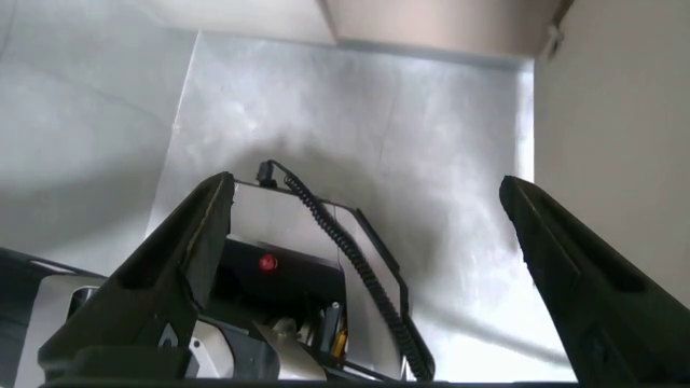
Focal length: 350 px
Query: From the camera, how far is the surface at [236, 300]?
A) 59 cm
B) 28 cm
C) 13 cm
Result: A)
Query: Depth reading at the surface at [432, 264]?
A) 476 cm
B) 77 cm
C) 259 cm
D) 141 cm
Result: B)
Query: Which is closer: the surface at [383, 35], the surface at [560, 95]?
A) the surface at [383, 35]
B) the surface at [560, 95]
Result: B)
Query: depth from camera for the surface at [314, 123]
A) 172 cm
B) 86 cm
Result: B)
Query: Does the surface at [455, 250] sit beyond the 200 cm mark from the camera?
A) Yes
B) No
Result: B)
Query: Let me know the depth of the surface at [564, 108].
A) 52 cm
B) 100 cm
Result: A)
